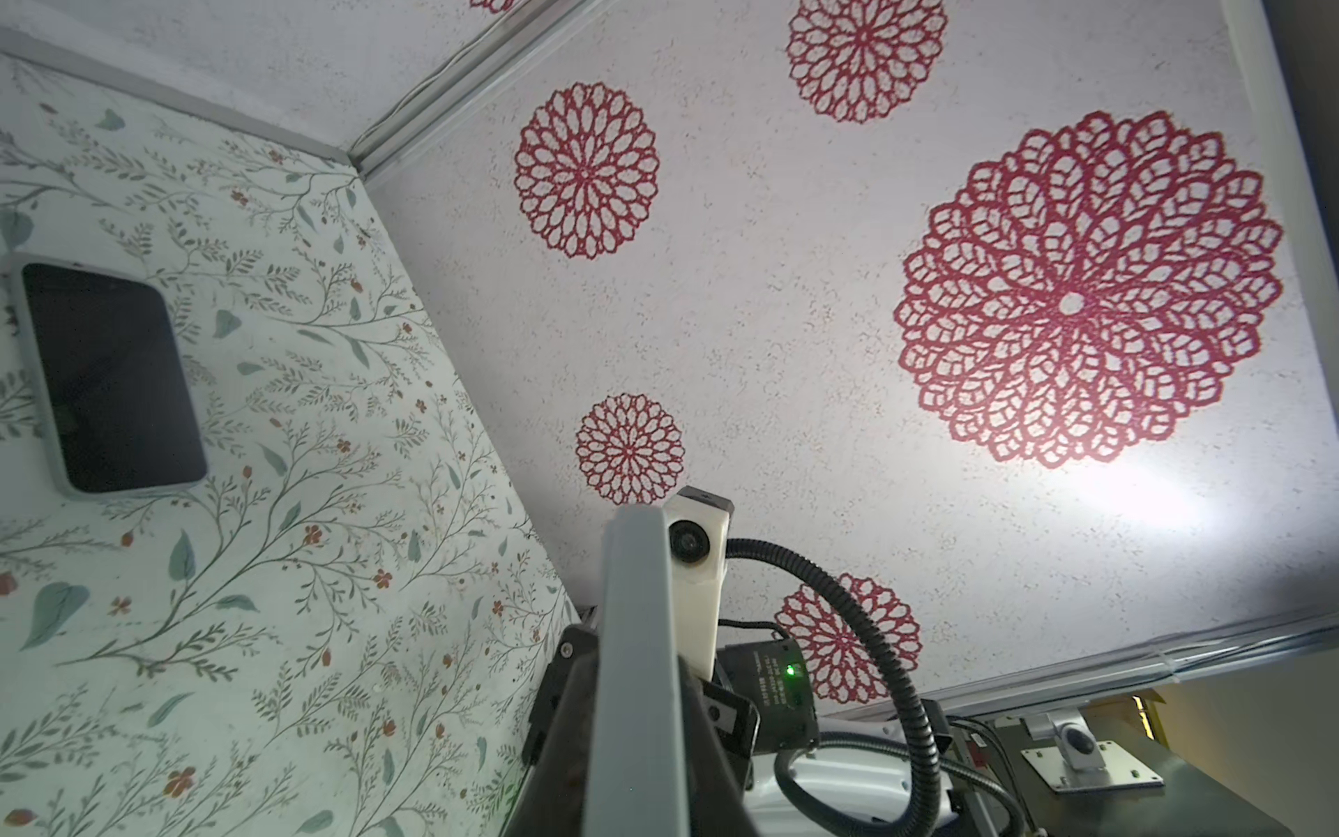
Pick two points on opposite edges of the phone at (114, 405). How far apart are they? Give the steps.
Real size ≈ 15.0 cm
Opposite edges: (83, 268), (135, 491)
Apparent size = √((135 - 83)² + (491 - 268)²) = 229 px
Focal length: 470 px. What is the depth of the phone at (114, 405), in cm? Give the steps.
Distance from the camera = focal length · real size / apparent size = 470 · 15.0 / 229 = 30.8 cm
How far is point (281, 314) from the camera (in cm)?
45.8
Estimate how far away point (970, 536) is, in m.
0.644
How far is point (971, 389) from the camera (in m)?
0.605
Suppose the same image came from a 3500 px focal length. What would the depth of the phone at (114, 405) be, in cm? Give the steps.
Distance from the camera = focal length · real size / apparent size = 3500 · 15.0 / 229 = 229.3 cm
